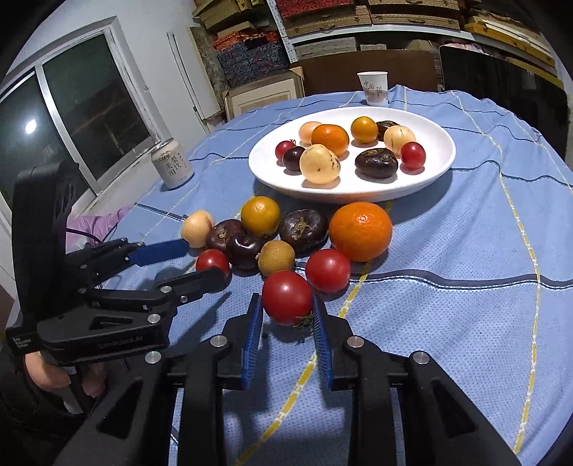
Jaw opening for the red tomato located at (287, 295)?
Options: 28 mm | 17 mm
28 mm
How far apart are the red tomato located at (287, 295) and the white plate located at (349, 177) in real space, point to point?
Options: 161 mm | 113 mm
161 mm
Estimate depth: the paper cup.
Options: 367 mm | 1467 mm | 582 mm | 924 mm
367 mm
